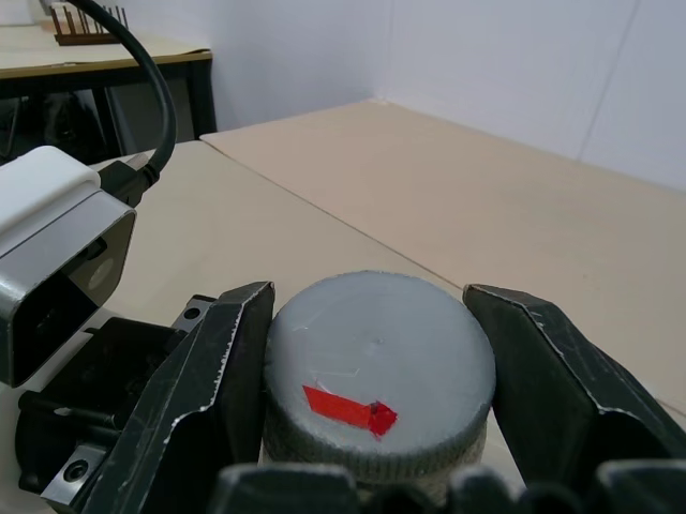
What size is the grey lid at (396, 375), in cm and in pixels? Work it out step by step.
Actual size: about 4.3 cm
Edge pixels: (265, 375), (494, 375)
Size in the image = 494 - 265 = 229 px
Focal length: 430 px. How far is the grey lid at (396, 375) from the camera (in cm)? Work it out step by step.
Distance from the camera = focal length * actual size / size in the image = 430 * 4.3 / 229 = 8.1 cm
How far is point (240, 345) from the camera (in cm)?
6.8
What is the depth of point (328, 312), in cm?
9.0
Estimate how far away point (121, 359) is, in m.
0.136
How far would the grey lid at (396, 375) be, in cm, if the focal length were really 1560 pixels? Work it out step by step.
Distance from the camera = focal length * actual size / size in the image = 1560 * 4.3 / 229 = 29.3 cm
